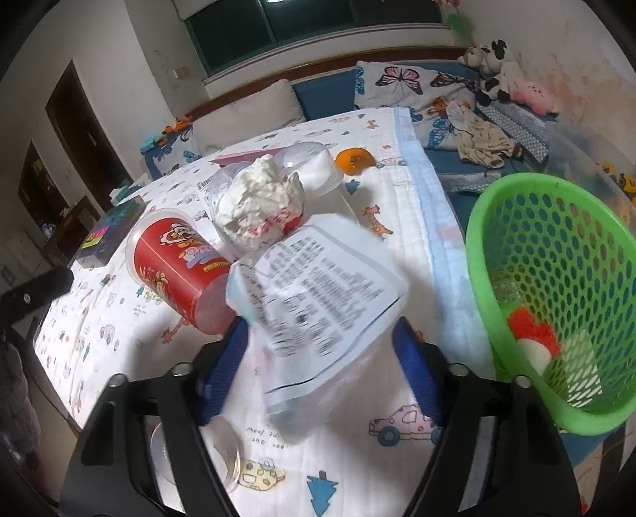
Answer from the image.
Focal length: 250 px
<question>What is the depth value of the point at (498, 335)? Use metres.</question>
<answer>0.110 metres.</answer>
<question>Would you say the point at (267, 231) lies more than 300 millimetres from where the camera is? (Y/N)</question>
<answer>N.</answer>
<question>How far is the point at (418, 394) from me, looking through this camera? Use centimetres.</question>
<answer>7.5 centimetres.</answer>
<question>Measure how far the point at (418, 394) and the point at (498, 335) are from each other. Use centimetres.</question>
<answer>7.7 centimetres.</answer>
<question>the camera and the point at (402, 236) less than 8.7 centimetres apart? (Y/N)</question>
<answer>N.</answer>
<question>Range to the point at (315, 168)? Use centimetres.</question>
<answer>20.1 centimetres.</answer>
